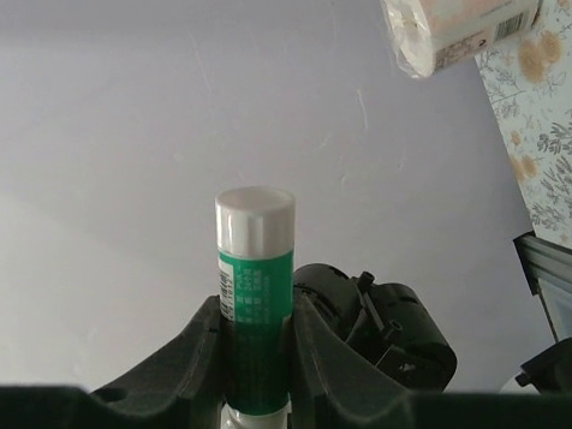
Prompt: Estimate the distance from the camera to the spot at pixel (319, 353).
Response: Approximately 3.8 inches

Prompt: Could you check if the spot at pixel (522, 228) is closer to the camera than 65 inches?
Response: Yes

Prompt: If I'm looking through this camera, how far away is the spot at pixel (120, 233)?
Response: Approximately 27.8 inches

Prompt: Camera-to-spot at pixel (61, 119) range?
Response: Approximately 26.7 inches

